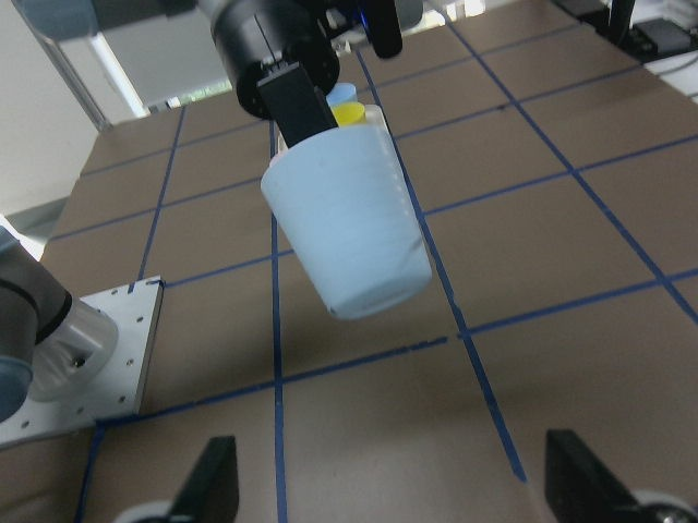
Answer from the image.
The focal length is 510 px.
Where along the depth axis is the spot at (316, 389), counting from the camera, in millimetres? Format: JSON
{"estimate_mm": 613}

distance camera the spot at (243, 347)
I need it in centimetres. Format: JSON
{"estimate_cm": 69.1}

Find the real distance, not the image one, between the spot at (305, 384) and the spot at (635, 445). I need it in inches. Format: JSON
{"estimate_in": 14.0}

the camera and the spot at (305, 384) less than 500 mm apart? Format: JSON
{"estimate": false}

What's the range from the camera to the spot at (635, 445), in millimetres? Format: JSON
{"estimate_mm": 477}

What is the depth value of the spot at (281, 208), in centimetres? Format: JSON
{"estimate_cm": 24.9}

